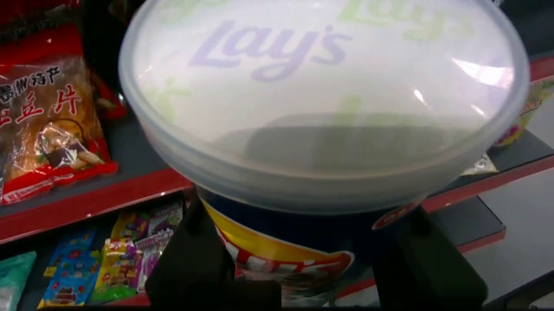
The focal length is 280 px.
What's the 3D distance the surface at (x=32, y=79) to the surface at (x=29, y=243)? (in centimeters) approx. 65.1 centimeters
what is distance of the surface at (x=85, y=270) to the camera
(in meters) approx. 0.763 meters
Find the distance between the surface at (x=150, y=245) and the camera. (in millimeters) approx. 764 millimeters
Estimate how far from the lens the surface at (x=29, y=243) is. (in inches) approx. 33.0 inches
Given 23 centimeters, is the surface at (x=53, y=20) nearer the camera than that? no
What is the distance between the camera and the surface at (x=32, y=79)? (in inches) approx. 17.5 inches
